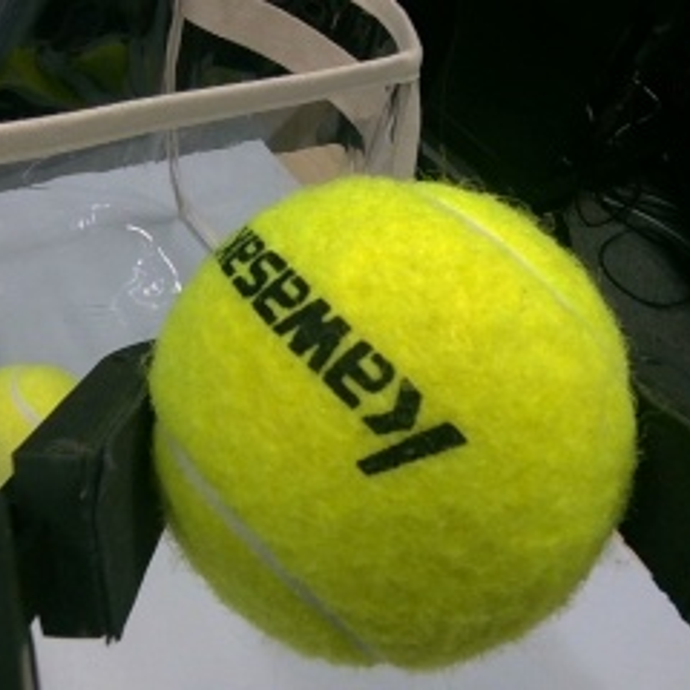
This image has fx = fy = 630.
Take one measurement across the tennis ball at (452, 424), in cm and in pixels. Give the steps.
Actual span ≈ 5.7 cm
Edge pixels: (159, 424), (633, 424)
Span in pixels = 633 - 159 = 474 px
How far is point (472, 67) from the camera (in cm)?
136.0
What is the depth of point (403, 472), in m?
0.065
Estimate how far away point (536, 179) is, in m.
1.594
